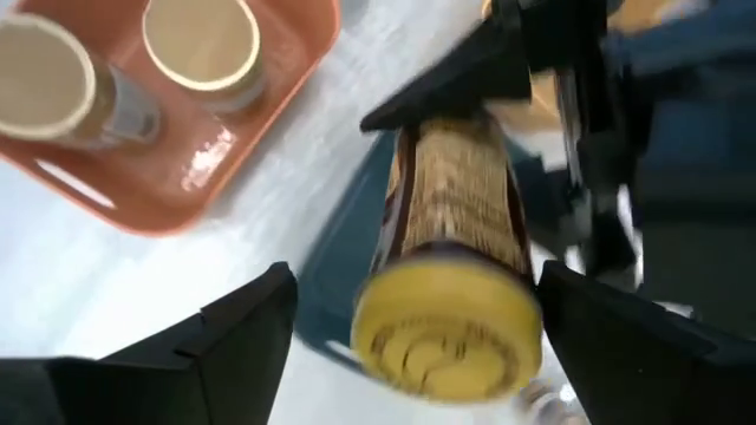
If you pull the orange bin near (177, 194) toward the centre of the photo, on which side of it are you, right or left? right
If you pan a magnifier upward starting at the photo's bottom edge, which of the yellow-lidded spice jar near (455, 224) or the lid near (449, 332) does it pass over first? the lid
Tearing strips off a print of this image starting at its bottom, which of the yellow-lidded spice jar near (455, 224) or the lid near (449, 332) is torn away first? the lid
